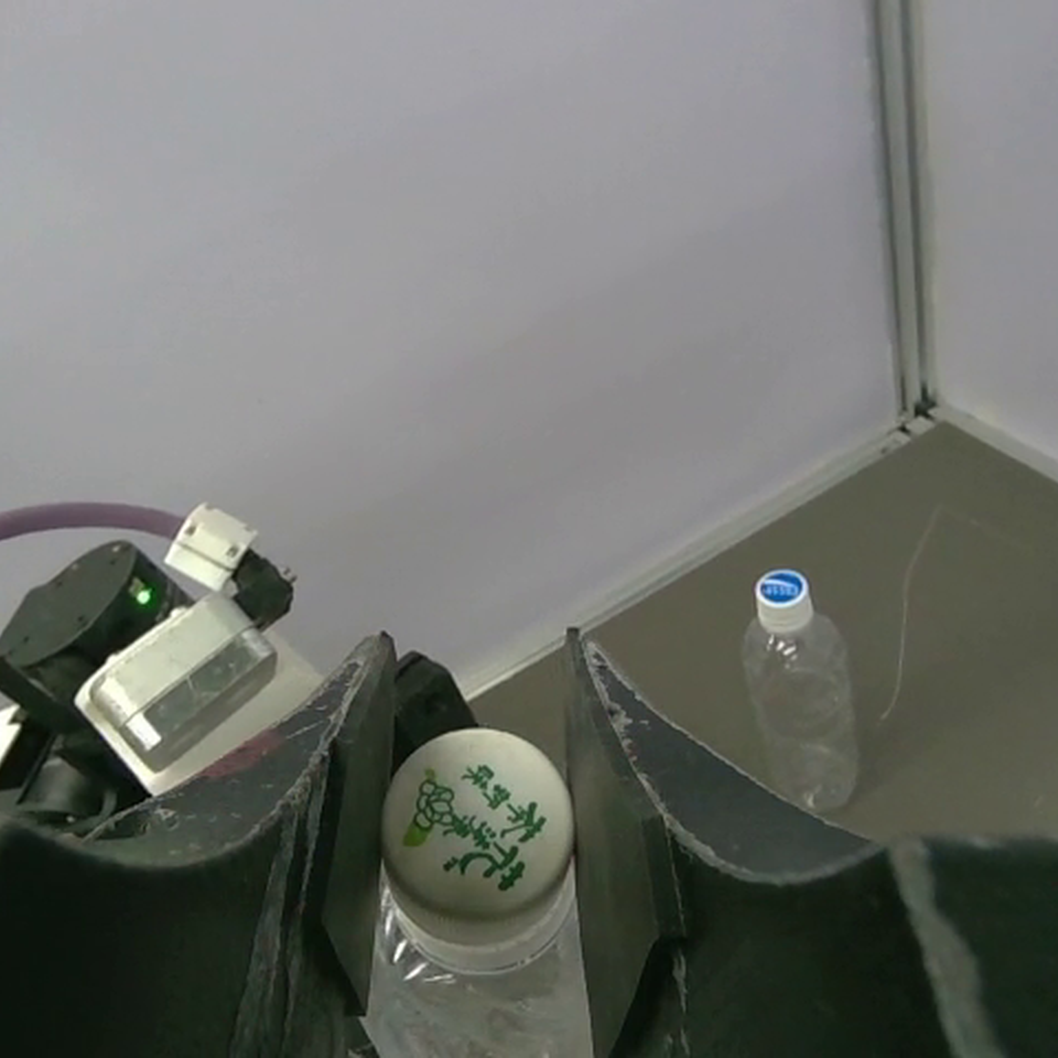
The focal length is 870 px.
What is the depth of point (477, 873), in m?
0.109
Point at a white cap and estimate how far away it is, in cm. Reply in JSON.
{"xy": [781, 594], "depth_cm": 50.4}
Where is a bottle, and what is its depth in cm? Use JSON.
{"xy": [796, 651], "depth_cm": 52.1}
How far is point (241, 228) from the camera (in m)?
0.599
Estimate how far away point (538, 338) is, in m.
0.730
